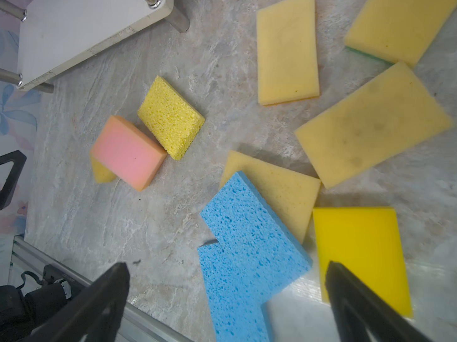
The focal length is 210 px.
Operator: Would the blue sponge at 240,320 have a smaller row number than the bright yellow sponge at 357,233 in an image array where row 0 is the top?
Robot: No.
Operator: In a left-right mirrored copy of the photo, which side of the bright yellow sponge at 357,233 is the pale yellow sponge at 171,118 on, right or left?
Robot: Right.
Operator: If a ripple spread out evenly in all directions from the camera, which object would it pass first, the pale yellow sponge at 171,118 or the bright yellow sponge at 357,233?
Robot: The bright yellow sponge.
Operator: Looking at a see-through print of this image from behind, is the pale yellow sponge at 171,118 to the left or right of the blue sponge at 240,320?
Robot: Right.
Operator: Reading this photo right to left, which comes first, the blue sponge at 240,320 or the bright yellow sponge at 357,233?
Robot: The bright yellow sponge.
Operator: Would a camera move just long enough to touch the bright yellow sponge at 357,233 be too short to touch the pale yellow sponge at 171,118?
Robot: Yes.
